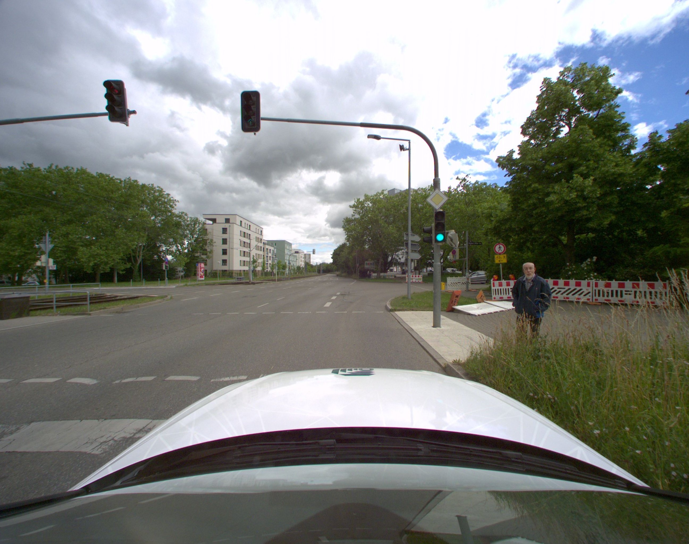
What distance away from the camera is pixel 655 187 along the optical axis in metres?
12.1

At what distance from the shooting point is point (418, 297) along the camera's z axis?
1363 cm

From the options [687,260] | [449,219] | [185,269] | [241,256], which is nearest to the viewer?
[687,260]

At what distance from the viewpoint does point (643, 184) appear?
11289 mm

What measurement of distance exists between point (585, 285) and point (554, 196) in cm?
427

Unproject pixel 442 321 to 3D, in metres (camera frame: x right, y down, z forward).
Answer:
(2.78, 1.48, 7.69)

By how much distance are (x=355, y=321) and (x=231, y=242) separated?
70.8 metres

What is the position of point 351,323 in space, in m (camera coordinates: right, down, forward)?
(0.07, 1.60, 7.91)

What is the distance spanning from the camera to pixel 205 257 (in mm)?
71959

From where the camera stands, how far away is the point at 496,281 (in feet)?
59.4

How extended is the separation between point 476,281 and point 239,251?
6438 cm

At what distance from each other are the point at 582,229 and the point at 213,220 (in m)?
81.1

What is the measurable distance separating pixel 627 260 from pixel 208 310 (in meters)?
18.6

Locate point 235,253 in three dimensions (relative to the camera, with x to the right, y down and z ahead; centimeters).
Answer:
(-3183, -461, 7194)

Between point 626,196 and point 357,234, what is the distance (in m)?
33.7

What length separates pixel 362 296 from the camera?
1588cm

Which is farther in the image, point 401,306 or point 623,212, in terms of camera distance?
point 623,212

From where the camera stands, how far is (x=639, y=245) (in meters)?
13.9

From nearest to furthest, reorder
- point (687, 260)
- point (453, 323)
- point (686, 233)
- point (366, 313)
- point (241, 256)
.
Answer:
point (453, 323), point (366, 313), point (686, 233), point (687, 260), point (241, 256)

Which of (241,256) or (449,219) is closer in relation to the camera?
(449,219)

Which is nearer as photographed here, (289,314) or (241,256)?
(289,314)

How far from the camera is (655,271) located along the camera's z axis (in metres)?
10.6

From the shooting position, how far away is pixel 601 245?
1466 centimetres
